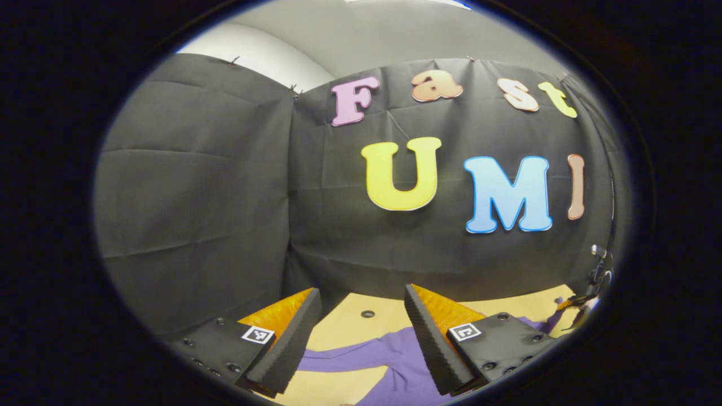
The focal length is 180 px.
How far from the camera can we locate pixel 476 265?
59.5cm

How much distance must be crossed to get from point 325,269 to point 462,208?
76.8cm

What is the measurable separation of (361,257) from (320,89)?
1.29 m

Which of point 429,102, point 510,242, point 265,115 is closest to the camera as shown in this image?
point 510,242

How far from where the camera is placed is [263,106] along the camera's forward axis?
2.868 feet

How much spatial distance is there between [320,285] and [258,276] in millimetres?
364

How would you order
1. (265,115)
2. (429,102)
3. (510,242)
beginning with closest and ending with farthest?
(510,242) < (429,102) < (265,115)

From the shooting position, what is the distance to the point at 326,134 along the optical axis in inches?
38.45

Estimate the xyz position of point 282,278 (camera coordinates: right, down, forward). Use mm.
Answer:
(-491, 506, 963)

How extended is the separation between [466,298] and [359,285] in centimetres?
52.6

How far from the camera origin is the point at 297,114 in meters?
1.10

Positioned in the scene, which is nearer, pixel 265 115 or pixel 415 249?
pixel 415 249

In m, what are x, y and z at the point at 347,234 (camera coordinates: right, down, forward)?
(-0.067, 0.152, 0.875)

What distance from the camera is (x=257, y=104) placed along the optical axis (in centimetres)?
82.9

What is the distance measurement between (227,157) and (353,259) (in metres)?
0.87

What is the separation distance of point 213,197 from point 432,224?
0.98 metres

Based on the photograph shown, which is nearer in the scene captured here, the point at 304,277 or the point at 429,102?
the point at 429,102

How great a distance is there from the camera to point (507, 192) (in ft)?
1.75

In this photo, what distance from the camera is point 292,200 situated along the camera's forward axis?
1.07 m

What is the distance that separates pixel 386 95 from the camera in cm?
81.6

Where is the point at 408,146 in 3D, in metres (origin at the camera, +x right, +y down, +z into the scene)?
(0.214, -0.309, 0.757)

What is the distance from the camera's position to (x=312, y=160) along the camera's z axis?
1.01m

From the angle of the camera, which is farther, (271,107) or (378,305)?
(271,107)
